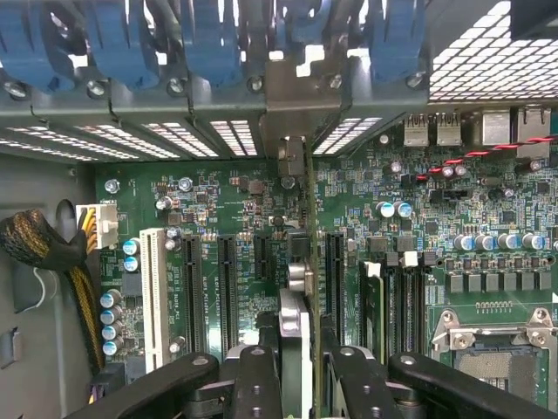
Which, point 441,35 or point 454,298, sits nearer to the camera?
point 441,35

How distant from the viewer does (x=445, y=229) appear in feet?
0.657

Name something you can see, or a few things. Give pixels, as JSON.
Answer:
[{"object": "thin dark gpu card", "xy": [296, 298]}]

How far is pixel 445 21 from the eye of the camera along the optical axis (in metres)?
0.086

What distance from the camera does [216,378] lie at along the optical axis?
9.7 cm

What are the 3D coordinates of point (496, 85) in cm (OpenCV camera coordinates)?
(9.1, -5.3, 14.1)

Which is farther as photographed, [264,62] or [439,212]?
[439,212]

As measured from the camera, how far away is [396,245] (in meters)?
0.196

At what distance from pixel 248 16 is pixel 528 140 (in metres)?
0.136

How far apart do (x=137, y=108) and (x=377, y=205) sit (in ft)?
0.481

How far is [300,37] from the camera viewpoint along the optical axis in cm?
8.2

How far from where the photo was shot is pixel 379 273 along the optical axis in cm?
18.3

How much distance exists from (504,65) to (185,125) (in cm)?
11.1

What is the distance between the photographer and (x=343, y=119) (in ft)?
0.343

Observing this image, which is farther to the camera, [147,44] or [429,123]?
[429,123]

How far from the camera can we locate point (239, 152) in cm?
17.3

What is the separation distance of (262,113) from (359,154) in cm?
11.5

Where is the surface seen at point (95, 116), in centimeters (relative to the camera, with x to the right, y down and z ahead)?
(-4.9, -2.6, 9.2)
